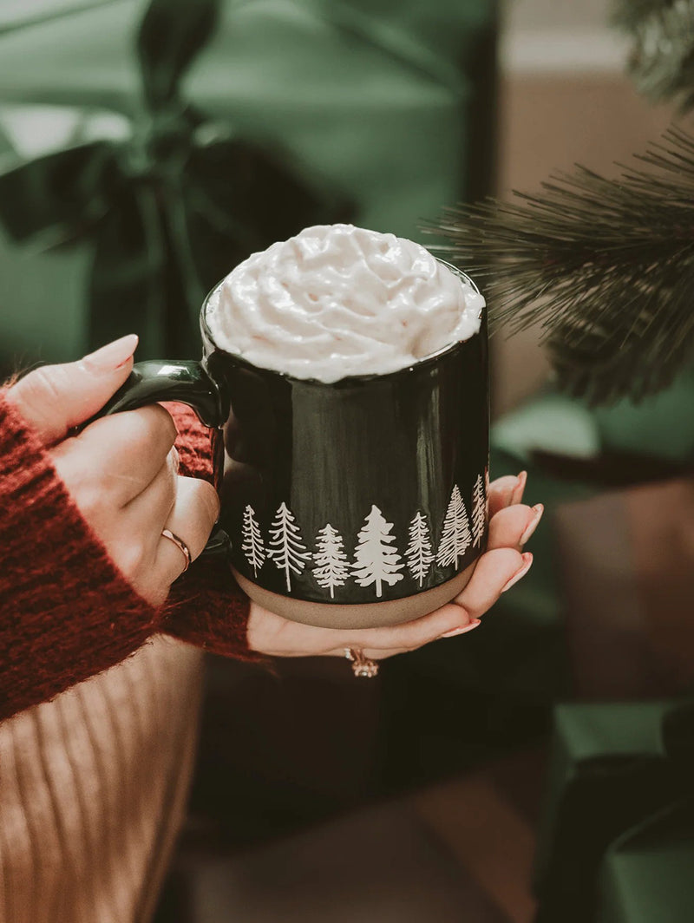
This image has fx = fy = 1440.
Need to know how long the coffee mug rim is before moving on. In mm, please. Roughly is fine.
Answer: 82
What distance separates the hot chocolate drink near (343,427) from the coffee mug rim near (344,378) (mm)? Roughly is fine.
Answer: 16
If I'm looking through this camera, how far away is the hot chocolate drink near (343,427) (mm)? Roughly is fine.
Answer: 455
